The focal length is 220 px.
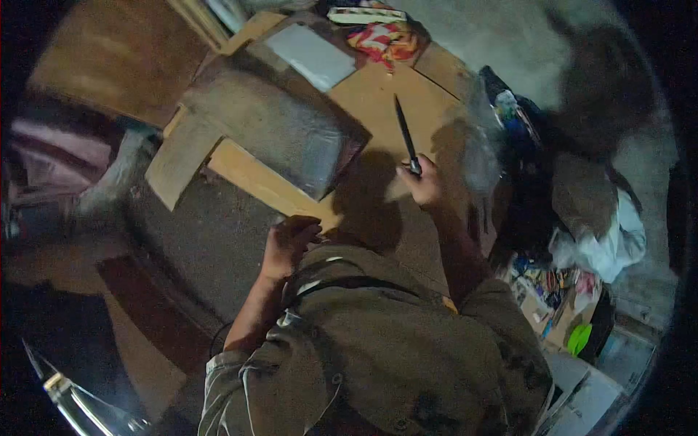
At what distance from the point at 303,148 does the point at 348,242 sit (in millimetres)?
235

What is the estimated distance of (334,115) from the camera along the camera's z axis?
1.603 ft

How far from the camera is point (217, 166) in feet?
1.606

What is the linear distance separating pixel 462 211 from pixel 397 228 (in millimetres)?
199

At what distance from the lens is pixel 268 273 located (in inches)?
13.47

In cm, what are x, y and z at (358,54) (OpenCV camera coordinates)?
(4.6, -44.8, 49.7)

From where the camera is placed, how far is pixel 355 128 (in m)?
0.498

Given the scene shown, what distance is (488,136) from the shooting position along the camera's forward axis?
538 mm

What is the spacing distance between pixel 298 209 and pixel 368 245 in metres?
0.183

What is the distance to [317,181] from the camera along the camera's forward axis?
18.69 inches

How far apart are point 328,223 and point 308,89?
1.089 ft

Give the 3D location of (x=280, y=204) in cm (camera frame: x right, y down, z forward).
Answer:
(-14.7, -3.1, 52.2)

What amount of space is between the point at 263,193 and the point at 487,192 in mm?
605

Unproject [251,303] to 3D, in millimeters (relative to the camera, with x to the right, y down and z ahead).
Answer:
(-153, 144, 336)

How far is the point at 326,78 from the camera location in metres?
0.478

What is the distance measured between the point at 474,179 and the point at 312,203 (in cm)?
44.5

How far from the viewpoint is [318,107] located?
48.2cm

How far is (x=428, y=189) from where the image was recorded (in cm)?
41.2
